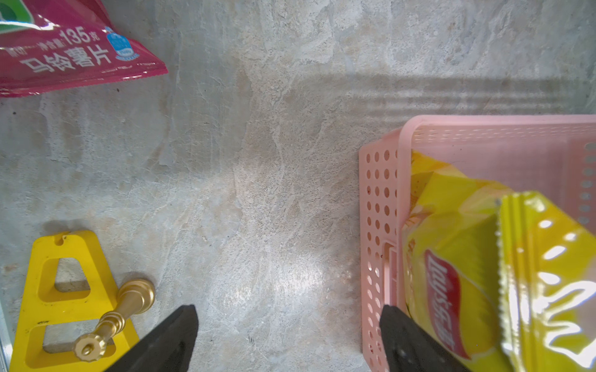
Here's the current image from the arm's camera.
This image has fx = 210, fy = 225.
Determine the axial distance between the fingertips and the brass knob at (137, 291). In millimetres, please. 68 millimetres forward.
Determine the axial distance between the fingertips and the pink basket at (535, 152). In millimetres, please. 208 millimetres forward.
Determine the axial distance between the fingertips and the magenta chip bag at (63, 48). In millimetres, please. 89 millimetres forward.
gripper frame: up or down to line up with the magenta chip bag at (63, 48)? Up.
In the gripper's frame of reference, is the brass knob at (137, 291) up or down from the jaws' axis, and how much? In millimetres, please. 68 millimetres down.
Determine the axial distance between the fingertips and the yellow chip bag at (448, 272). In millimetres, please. 7 millimetres forward.
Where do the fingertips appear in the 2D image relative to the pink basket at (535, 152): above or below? Below.
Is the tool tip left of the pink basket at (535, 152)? Yes
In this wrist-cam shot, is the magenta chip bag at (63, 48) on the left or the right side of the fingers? left
